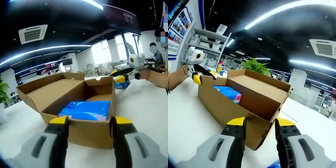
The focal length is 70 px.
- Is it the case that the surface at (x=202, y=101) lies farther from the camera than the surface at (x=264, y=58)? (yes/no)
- No.
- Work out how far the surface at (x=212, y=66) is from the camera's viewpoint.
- About 2.35 metres.
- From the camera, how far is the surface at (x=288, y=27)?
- 1.57 metres, roughly.
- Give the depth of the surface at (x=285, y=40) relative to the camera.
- That's 2.36 metres.
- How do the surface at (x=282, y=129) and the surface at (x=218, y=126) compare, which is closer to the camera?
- the surface at (x=282, y=129)
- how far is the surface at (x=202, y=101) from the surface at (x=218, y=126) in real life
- It's about 0.13 metres.
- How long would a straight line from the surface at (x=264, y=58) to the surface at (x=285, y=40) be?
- approx 2.89 metres
